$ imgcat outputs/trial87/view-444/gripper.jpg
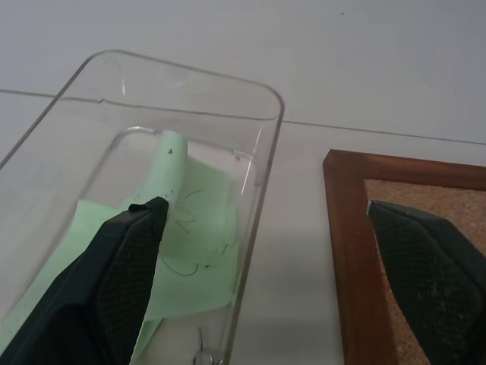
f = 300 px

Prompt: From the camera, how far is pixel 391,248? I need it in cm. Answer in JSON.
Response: {"result_cm": 9}

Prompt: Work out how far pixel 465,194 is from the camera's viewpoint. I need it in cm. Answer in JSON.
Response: {"result_cm": 18}

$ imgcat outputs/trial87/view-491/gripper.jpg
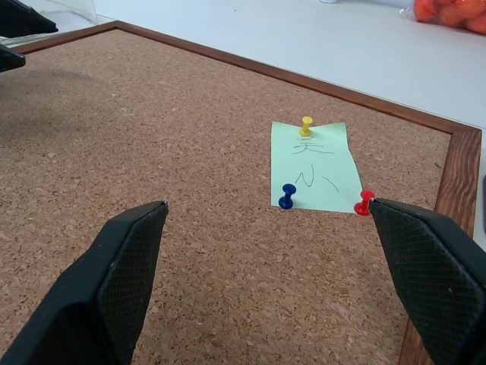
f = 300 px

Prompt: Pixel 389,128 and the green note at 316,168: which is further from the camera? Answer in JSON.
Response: {"result": "pixel 389,128"}

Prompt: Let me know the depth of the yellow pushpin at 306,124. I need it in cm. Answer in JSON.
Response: {"result_cm": 19}

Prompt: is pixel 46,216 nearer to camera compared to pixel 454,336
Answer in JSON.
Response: {"result": false}

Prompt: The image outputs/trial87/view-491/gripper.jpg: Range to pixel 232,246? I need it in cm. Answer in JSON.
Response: {"result_cm": 14}

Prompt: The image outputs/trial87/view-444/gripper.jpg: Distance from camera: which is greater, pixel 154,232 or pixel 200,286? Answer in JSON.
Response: {"result": "pixel 200,286"}

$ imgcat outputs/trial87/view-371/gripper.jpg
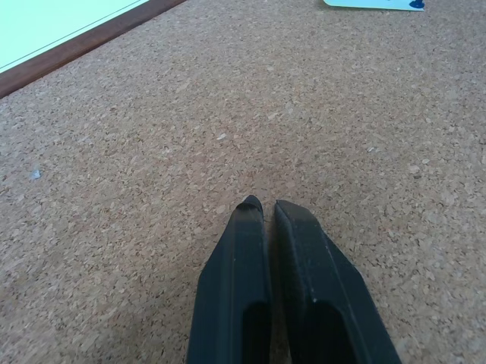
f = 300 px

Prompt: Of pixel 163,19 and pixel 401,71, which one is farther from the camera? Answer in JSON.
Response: {"result": "pixel 163,19"}

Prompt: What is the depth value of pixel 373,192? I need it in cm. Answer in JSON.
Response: {"result_cm": 11}

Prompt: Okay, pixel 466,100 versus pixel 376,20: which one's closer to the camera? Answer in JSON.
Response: {"result": "pixel 466,100"}

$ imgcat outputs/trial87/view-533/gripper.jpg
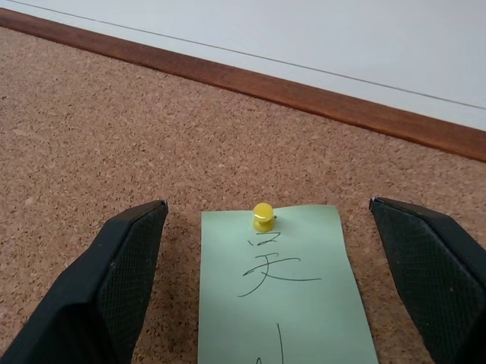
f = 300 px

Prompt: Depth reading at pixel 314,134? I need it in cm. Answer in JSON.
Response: {"result_cm": 14}

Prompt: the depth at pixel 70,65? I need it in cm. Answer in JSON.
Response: {"result_cm": 18}

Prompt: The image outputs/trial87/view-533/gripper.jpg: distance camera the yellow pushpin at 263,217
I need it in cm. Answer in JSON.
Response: {"result_cm": 10}

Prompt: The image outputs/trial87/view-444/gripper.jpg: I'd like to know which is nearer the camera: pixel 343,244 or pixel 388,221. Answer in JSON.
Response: {"result": "pixel 388,221"}

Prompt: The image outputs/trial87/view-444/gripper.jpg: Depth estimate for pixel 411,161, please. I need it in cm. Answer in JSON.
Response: {"result_cm": 19}

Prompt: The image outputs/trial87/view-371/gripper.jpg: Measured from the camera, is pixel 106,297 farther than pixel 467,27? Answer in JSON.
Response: {"result": false}

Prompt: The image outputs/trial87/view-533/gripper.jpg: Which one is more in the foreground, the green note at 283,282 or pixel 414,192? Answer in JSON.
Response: {"result": "green note at 283,282"}

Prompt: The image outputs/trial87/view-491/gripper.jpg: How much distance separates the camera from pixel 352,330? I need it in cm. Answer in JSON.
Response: {"result_cm": 12}

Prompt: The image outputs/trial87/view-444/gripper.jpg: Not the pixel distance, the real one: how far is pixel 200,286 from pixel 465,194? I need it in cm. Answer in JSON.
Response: {"result_cm": 17}

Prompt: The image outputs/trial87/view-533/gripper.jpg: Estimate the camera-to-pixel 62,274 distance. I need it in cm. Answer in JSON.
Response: {"result_cm": 6}

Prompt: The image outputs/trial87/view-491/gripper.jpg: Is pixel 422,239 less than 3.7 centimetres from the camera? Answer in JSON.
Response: {"result": false}

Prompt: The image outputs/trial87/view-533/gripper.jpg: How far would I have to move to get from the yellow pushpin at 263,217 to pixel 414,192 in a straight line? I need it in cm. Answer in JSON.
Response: {"result_cm": 6}

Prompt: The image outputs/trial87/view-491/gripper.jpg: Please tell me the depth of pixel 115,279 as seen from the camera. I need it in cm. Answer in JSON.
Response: {"result_cm": 6}

